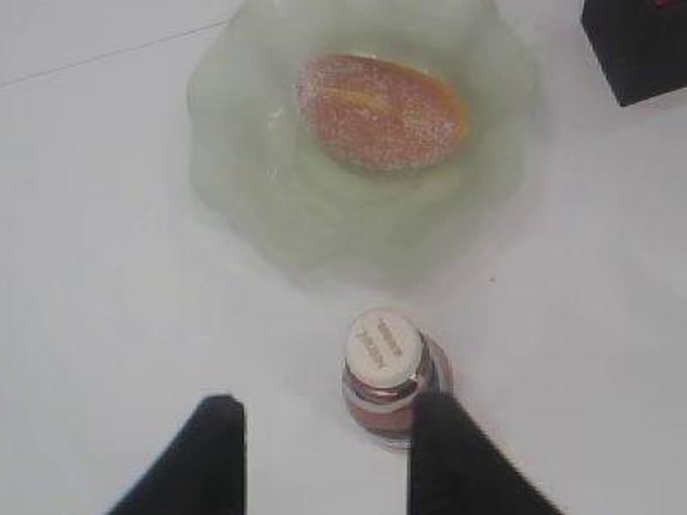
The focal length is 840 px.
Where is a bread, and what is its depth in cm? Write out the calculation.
Pixel: (375, 114)
Edge pixels: (296, 94), (466, 137)
Apparent size = sqrt((466 - 296)**2 + (137 - 94)**2) = 175 px
Actual size ~ 11.0 cm
Distance = focal length * actual size / apparent size = 840 * 11.0 / 175 = 52.8 cm
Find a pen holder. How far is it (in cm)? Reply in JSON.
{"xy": [655, 50], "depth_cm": 48.4}
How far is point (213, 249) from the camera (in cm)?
55.9
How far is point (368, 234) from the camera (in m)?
0.530
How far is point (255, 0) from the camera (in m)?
0.554
